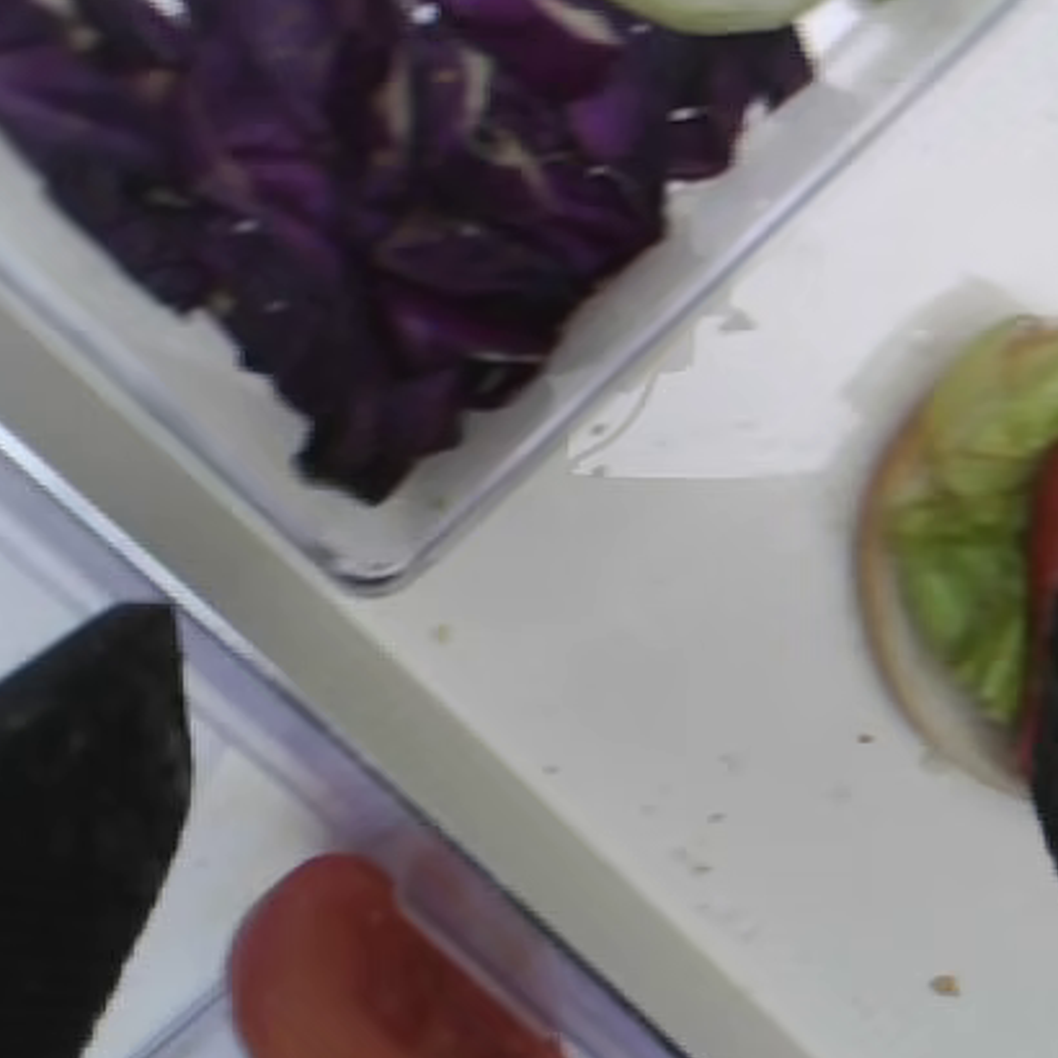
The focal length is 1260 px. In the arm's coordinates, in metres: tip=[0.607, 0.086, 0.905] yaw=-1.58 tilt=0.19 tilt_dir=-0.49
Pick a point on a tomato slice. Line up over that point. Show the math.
Tomato slice: at (341, 989)
Going straight down, the gripper lands at: (551, 421)
Gap right in the image ~ -0.037 m
Gap up in the image ~ -0.086 m
Image right, in the arm's axes = (cos(yaw), sin(yaw)) = (cos(-1.58), sin(-1.58)) = (-0.009, -1.000)
Image up, in the arm's axes = (-sin(yaw), cos(yaw)) = (1.000, -0.009)
Move = gap right * image right + gap up * image up = -0.037 * (-0.009, -1.000) + (-0.086) * (1.000, -0.009) = (-0.086, 0.038) m
Target = tip + move = (0.607, 0.086) + (-0.086, 0.038) = (0.521, 0.124) m
Distance to move = sqrt((-0.086)**2 + 0.038**2) = 0.094 m
Lined up before moving (within 0.02 m)? 0.094 >= 0.02, so no
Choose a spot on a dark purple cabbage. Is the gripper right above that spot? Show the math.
Dark purple cabbage: at (313, 86)
Going straight down, the gripper lands at: (551, 421)
Gap right in the image ~ -0.037 m
Gap up in the image ~ 0.060 m
Image right, in the arm's axes = (cos(yaw), sin(yaw)) = (cos(-1.58), sin(-1.58)) = (-0.009, -1.000)
Image up, in the arm's axes = (-sin(yaw), cos(yaw)) = (1.000, -0.009)
Move = gap right * image right + gap up * image up = -0.037 * (-0.009, -1.000) + 0.060 * (1.000, -0.009) = (0.060, 0.036) m
Target = tip + move = (0.607, 0.086) + (0.060, 0.036) = (0.667, 0.122) m
Distance to move = sqrt(0.060**2 + 0.036**2) = 0.070 m
Lined up (within 0.02 m)? 0.070 >= 0.02, so no
